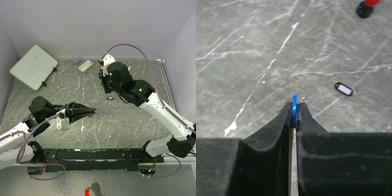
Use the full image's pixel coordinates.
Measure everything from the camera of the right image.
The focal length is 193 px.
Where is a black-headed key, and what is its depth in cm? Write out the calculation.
Pixel: (343, 88)
Opposite edges: (335, 86), (358, 93)
Size in pixels = √((358 − 335)² + (93 − 86)²) = 24 px
True size ≈ 6.0 cm
Distance = focal length × true size ÷ size in pixels = 193 × 6.0 ÷ 24 = 48.2 cm
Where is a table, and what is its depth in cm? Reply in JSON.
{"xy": [217, 40], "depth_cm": 47.9}
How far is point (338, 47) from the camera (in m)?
0.49
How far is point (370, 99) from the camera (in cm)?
47.1
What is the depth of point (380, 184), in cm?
3.6
